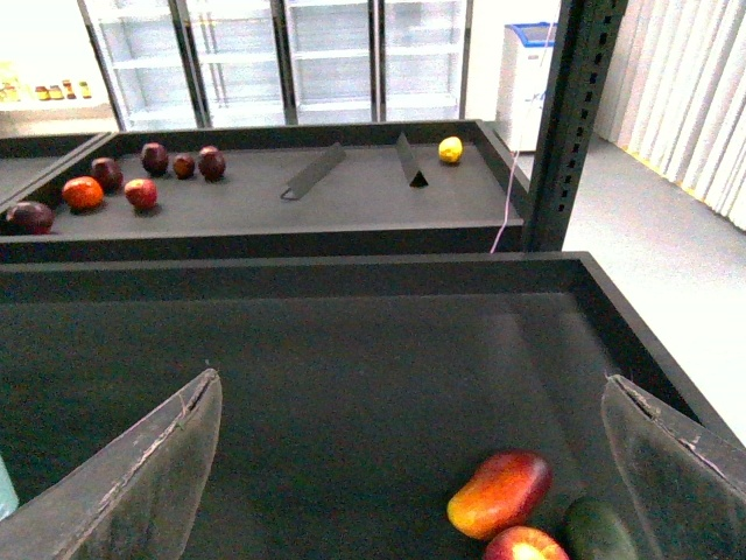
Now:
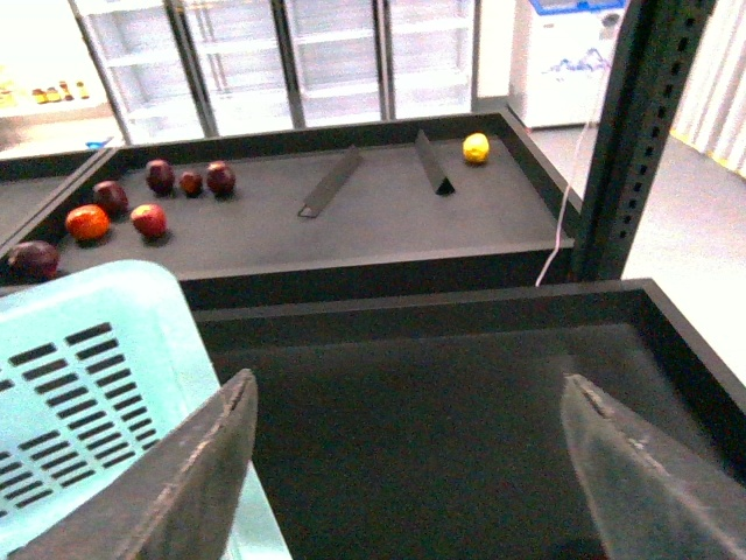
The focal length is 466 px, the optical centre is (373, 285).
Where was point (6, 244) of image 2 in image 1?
[4, 203]
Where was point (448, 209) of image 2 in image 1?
[419, 198]
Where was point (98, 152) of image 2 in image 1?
[97, 135]
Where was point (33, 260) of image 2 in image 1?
[29, 218]
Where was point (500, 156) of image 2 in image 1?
[472, 158]
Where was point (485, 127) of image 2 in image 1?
[461, 133]
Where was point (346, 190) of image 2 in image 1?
[328, 179]
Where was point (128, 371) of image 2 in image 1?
moved
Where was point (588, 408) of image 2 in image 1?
on the gripper
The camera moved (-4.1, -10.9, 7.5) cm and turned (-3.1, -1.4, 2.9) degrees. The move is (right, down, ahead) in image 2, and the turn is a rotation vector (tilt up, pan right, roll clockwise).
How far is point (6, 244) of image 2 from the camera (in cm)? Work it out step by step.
In image 1: (4, 203)
Lens distortion: small
Corrected for the turn = (4, 203) rotated by (3.1, 1.4, -2.9) degrees = (14, 197)
Parallax in y = 197 - 244 = -47 px
Pixels from centre = 197 - 285 = -88 px
Depth = (focal length · move down - pixels from centre · move ahead) / parallax = (466 · (-10.9) - (-88) · 7.5) / (-47) = (-5079.4 - (-660)) / (-47) = -4419.4 / (-47) = 94.0 cm
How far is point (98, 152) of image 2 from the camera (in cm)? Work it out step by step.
In image 1: (97, 135)
Lens distortion: small
Corrected for the turn = (97, 135) rotated by (3.1, 1.4, -2.9) degrees = (99, 123)
Parallax in y = 123 - 152 = -29 px
Pixels from centre = 123 - 285 = -162 px
Depth = (focal length · move down - pixels from centre · move ahead) / parallax = (466 · (-10.9) - (-162) · 7.5) / (-29) = (-5079.4 - (-1215)) / (-29) = -3864.4 / (-29) = 133.3 cm
